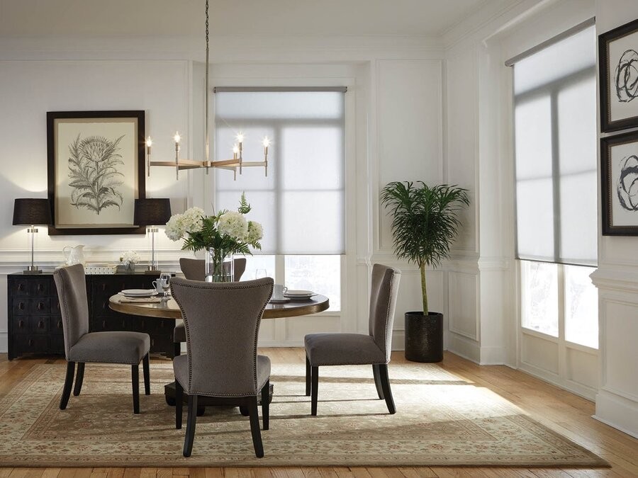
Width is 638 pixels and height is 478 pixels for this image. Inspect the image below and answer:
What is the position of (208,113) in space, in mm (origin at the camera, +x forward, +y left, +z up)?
(6309, 1119, 1274)

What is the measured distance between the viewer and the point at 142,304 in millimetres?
3727

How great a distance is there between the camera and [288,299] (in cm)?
390

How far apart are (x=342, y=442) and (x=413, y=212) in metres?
2.81

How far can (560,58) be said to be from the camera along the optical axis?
15.0 ft

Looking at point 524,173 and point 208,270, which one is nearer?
point 208,270

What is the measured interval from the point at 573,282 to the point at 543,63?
5.63 ft

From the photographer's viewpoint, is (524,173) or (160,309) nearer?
(160,309)

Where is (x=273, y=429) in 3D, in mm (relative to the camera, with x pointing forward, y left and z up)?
(3607, 265, -1107)

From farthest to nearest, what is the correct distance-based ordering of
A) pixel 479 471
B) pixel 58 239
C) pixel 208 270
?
1. pixel 58 239
2. pixel 208 270
3. pixel 479 471

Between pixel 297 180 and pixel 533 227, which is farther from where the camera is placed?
pixel 297 180

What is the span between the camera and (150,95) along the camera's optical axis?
20.2 feet

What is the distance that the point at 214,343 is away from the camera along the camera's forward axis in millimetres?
3129

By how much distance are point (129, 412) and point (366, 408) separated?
1.52 meters

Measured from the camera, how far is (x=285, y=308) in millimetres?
3553

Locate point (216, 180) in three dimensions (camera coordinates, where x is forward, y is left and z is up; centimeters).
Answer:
(630, 104, 60)

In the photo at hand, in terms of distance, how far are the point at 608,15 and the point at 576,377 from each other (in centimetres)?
247

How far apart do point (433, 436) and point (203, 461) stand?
1.28 metres

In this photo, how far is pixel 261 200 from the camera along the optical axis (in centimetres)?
629

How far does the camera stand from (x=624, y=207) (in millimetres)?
3504

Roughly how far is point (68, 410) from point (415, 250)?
313cm

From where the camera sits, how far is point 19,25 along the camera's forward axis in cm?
566

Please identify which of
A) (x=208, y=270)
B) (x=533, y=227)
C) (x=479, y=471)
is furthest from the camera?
(x=533, y=227)
